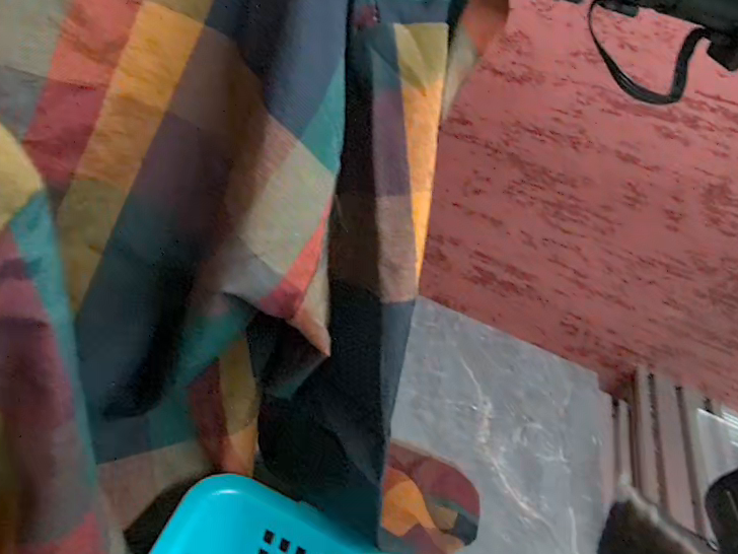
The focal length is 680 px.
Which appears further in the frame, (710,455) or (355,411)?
(710,455)

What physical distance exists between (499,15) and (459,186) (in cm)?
46.9

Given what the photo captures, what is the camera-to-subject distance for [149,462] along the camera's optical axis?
420 mm

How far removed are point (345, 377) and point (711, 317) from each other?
581 mm

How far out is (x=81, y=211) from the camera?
1.119 feet

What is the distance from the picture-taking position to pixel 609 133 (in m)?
0.756

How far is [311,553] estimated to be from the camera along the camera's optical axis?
1.453 feet

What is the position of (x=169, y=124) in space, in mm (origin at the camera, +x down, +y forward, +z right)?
(-75, 340, -106)

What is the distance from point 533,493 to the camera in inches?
26.77

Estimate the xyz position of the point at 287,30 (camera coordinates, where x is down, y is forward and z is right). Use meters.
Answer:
(-0.110, 0.309, -0.040)

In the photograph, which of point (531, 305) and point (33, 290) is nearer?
point (33, 290)

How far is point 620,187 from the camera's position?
78.1 cm

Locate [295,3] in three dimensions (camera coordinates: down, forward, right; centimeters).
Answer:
(-12.1, 30.5, -3.5)

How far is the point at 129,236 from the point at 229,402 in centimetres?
11.3

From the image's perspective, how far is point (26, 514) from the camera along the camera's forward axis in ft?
0.813

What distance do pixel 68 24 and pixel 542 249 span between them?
640 millimetres

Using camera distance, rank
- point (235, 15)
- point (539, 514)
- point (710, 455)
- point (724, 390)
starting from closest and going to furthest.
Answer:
point (235, 15), point (539, 514), point (710, 455), point (724, 390)

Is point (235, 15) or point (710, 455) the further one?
point (710, 455)

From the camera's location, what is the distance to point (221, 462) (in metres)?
0.440

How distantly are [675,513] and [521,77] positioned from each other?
414 millimetres

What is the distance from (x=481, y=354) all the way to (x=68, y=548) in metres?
0.590

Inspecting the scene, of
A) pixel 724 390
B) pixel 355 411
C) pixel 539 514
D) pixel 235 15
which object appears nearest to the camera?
pixel 235 15

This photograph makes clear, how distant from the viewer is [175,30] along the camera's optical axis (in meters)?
0.324
